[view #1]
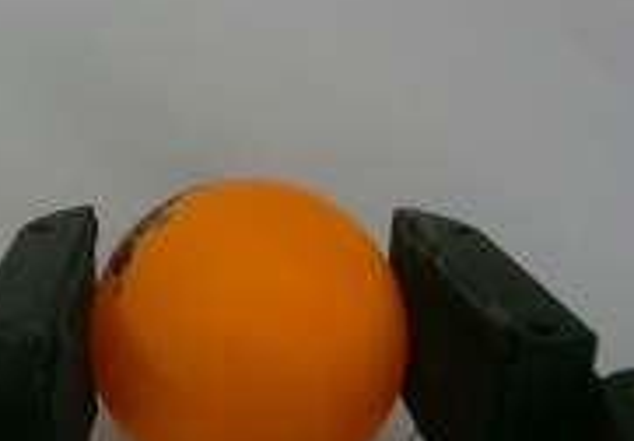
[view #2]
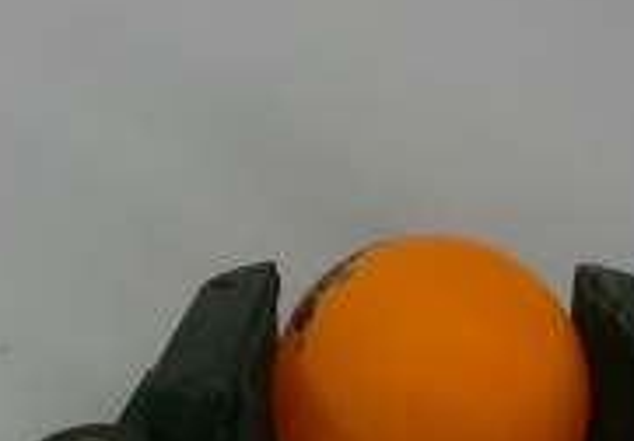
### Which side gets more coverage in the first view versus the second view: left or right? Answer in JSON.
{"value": "right"}

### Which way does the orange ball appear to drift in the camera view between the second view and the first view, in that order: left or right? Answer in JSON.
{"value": "left"}

